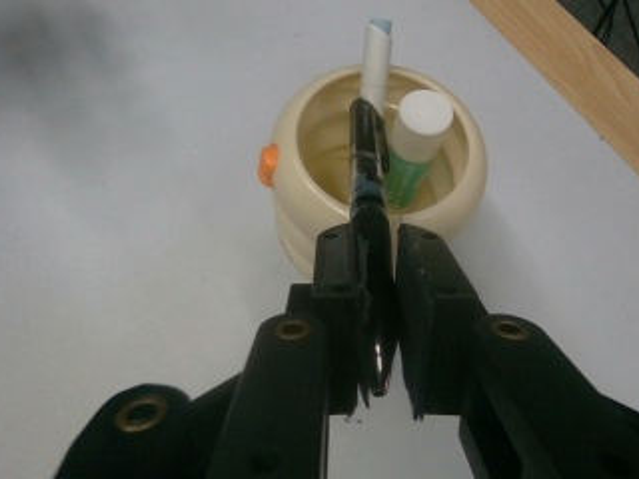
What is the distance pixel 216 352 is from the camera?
0.252 m

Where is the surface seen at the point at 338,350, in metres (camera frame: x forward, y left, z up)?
(0.079, -0.003, -0.020)

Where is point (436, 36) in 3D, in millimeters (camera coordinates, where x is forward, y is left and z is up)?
(349, -95, 165)

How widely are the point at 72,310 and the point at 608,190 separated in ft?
1.182

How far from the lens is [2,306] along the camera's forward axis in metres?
0.260

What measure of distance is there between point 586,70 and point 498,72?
0.317 feet

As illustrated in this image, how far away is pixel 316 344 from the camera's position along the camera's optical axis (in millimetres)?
68

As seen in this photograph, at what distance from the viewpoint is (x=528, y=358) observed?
0.206ft

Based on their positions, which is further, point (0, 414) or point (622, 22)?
point (622, 22)

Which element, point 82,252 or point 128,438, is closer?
point 128,438

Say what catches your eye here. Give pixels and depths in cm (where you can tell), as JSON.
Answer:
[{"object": "white tube", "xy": [376, 60]}, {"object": "green-bodied stick", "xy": [412, 138], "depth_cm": 20.1}]

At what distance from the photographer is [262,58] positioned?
13.21 inches

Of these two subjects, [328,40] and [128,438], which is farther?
[328,40]

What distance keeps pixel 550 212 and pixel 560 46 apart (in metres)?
0.184

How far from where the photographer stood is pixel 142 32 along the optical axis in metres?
0.343

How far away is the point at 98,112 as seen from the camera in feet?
1.027

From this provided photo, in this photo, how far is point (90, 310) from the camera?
25.9cm

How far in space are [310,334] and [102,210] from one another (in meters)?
0.256
